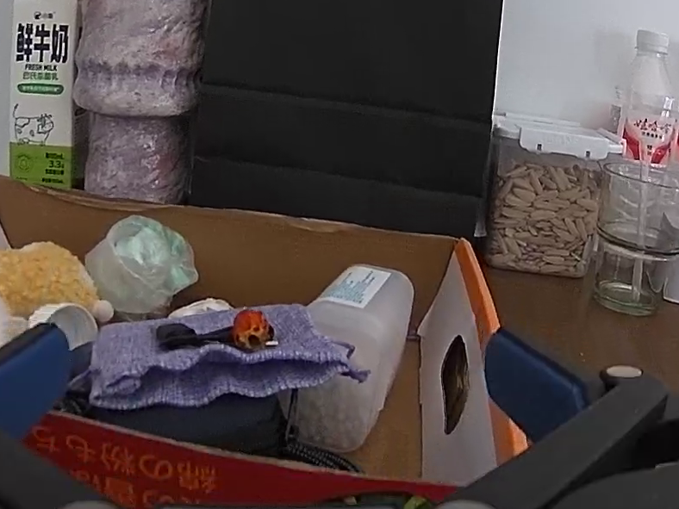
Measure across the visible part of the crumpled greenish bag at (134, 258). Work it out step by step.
Real span ≈ 5.4 cm
Edge pixels: (108, 231), (172, 298)
Apparent span = √((172 − 108)² + (298 − 231)²) = 93 px
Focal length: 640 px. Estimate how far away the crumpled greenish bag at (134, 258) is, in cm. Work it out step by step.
Distance = focal length × real span / apparent span = 640 × 5.4 / 93 = 37.2 cm
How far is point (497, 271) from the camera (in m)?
0.527
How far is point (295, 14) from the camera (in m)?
0.537
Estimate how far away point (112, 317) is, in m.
0.351
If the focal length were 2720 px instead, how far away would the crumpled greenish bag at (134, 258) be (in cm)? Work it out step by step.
Distance = focal length × real span / apparent span = 2720 × 5.4 / 93 = 157.9 cm
